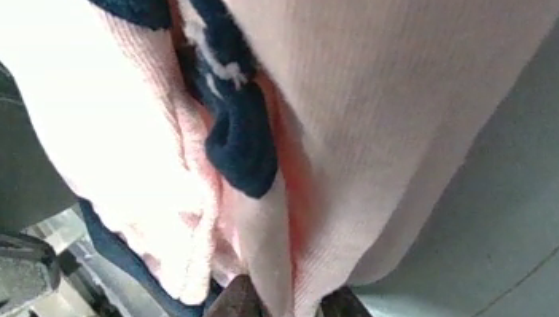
Could you estimate how far the spot at x=148, y=75 is from the camera, in millimeters? 92
Figure out whether the spot at x=236, y=2 or the spot at x=489, y=285 is nearer the camera. spot at x=236, y=2
Compare the depth of the spot at x=484, y=276 and the spot at x=39, y=254. Which is farther? spot at x=39, y=254
